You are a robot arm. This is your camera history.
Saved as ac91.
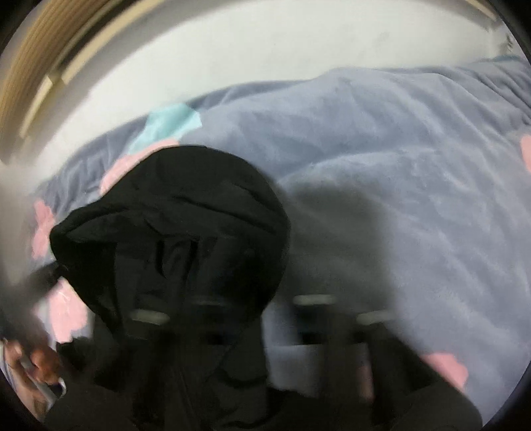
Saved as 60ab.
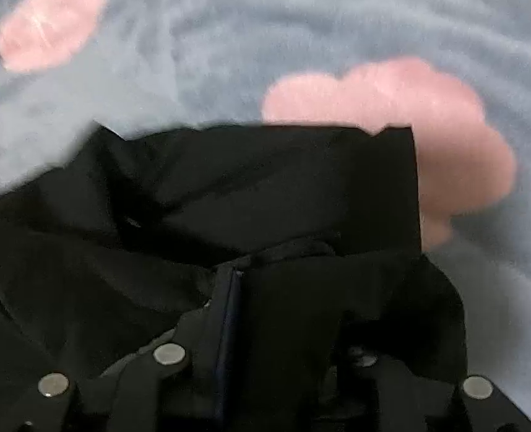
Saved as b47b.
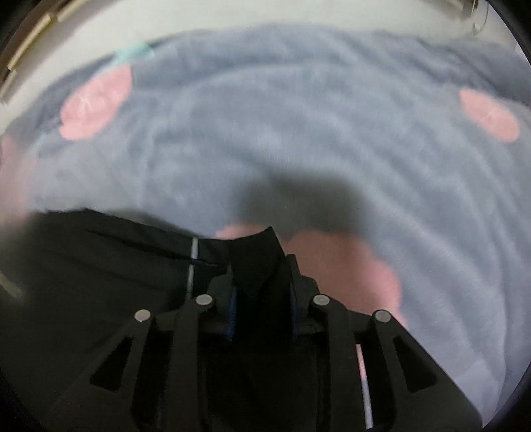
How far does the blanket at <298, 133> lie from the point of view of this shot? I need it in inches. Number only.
6.6
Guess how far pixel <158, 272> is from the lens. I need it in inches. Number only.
5.6
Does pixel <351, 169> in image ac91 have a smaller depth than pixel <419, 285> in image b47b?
no
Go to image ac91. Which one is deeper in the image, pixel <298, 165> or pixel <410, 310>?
pixel <298, 165>
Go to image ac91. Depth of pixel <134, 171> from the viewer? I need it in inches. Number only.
6.0
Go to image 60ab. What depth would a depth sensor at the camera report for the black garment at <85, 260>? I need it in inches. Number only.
6.4
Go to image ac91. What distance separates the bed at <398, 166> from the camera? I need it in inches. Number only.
6.9
